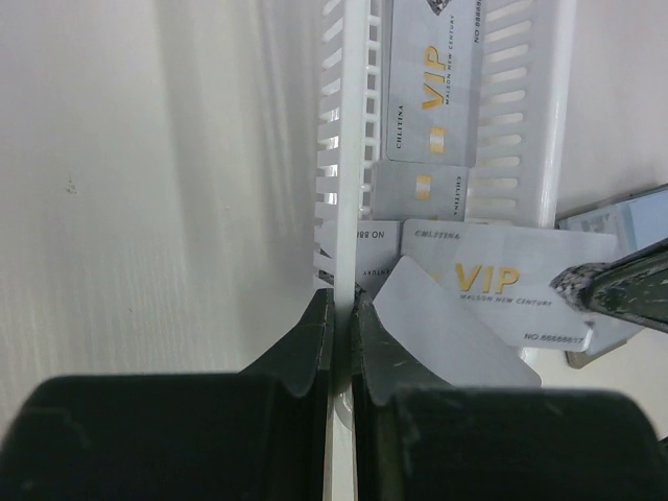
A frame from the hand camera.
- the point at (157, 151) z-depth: 6.9 inches
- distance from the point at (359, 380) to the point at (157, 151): 5.8 inches
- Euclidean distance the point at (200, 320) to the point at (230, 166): 2.8 inches
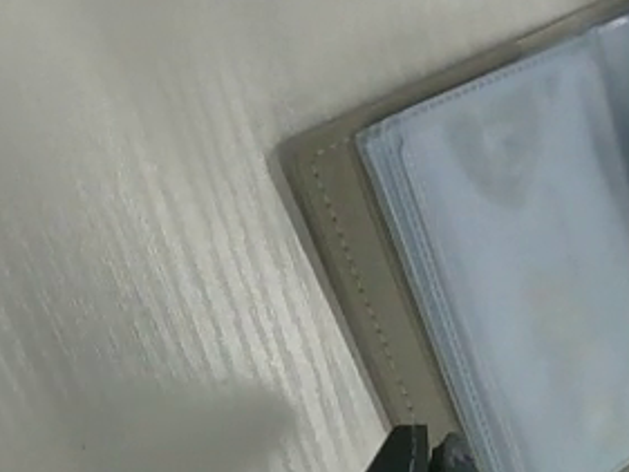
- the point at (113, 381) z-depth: 5.9 inches
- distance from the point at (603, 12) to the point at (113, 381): 5.2 inches
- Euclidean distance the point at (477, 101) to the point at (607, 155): 1.4 inches
